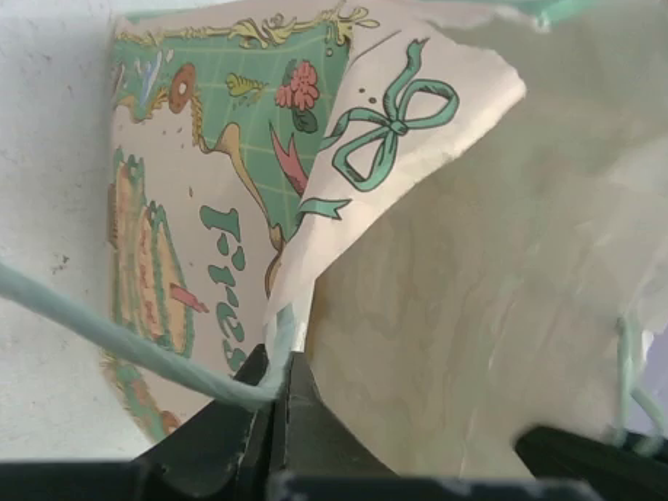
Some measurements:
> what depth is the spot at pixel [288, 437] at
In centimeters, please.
8.4 cm
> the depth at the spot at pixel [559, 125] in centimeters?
20.2 cm
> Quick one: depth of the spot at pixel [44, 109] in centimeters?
28.8 cm
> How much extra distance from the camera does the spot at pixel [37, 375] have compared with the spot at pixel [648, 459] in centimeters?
14.9 cm
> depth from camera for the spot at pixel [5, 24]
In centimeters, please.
26.8 cm
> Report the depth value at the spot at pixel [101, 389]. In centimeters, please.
34.7 cm
